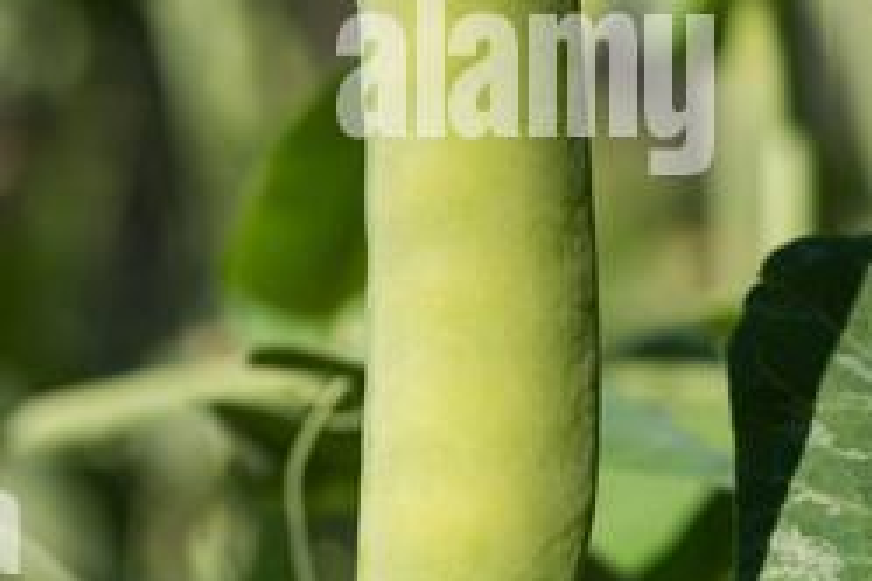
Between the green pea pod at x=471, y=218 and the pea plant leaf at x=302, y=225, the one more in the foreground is the green pea pod.
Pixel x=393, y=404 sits 12.4 in from the camera.
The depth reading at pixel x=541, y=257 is 12.3 in.
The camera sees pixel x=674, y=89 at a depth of 19.4 in.
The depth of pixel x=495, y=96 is 12.3 in.
